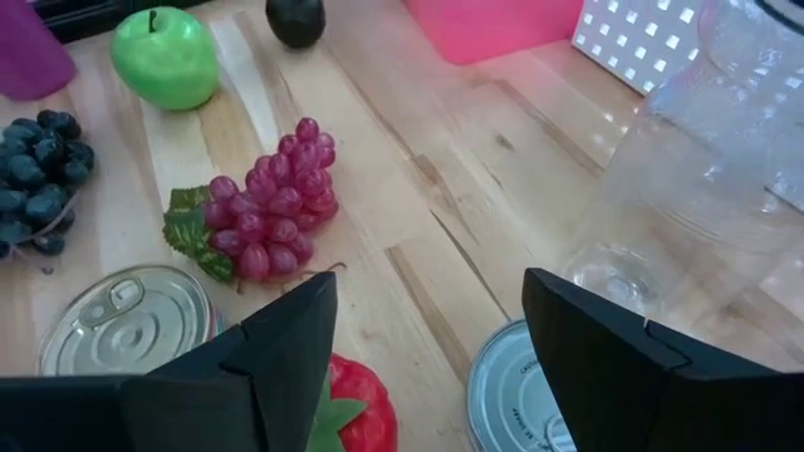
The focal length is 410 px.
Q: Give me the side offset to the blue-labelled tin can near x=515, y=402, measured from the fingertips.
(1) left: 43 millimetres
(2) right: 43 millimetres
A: 2
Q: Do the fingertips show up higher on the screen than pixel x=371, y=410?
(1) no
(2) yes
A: 2
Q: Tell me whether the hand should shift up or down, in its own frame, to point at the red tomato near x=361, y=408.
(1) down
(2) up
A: 1
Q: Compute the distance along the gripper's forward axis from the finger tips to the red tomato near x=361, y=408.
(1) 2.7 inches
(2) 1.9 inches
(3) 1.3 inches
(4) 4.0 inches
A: 3
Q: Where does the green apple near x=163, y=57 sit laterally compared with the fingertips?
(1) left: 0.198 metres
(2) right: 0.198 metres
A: 1
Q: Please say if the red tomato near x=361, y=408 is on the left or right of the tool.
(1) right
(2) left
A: 2
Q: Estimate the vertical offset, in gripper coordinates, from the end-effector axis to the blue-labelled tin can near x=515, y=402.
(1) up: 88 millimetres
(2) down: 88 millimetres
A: 2
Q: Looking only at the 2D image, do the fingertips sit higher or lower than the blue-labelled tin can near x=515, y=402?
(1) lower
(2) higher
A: 2
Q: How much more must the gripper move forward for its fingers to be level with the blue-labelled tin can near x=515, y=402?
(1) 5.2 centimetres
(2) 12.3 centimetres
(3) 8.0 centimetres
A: 1
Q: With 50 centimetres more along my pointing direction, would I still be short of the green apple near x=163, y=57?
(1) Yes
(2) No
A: 2
